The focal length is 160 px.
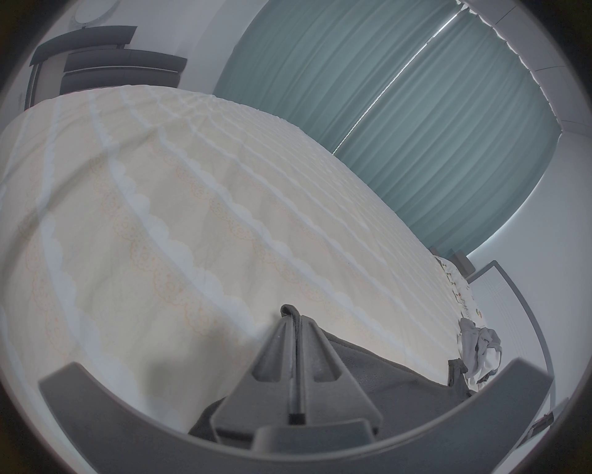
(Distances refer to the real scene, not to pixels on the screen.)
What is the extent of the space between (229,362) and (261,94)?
186.2 cm

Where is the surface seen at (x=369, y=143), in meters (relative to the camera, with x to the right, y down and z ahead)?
(0.601, -0.762, 1.126)

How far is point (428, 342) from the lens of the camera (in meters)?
0.203

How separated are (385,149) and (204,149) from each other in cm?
138.1

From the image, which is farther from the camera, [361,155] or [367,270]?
[361,155]

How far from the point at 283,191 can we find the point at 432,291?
0.537m

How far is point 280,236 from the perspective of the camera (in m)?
0.168

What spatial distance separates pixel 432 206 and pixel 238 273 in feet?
5.453

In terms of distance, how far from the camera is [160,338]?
0.061 meters

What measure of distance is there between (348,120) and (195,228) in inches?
57.07

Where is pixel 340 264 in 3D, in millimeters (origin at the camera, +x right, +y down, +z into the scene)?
(57, 34, 198)

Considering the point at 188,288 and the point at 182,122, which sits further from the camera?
the point at 182,122

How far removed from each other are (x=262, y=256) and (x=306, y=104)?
5.028 ft

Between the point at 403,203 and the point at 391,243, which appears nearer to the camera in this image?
the point at 391,243

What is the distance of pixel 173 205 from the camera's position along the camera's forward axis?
0.114m

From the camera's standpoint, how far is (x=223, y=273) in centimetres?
10.7

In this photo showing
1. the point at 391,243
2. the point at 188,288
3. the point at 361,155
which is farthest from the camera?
the point at 361,155

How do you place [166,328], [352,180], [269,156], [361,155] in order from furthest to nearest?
[361,155]
[352,180]
[269,156]
[166,328]

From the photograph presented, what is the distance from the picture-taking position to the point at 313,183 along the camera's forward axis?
33.9 centimetres

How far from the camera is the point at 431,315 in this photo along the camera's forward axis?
0.284 meters

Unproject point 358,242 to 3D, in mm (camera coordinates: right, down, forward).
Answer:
(110, 9, 272)

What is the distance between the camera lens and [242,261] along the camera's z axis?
12.3cm

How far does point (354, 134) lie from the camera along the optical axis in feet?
3.711
